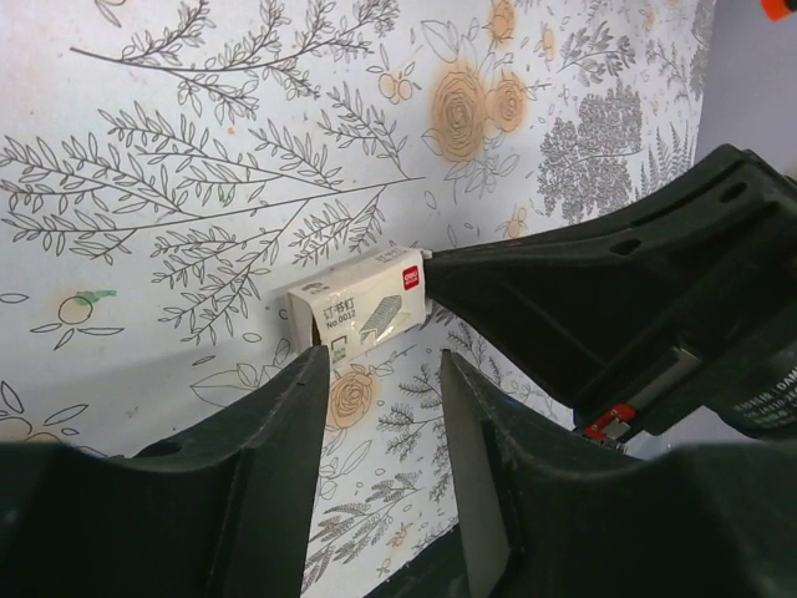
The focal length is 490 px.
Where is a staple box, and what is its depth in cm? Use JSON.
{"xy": [361, 312], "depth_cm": 17.8}
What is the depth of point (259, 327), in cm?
17.8
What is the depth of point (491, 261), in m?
0.184
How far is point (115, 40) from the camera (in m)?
0.131
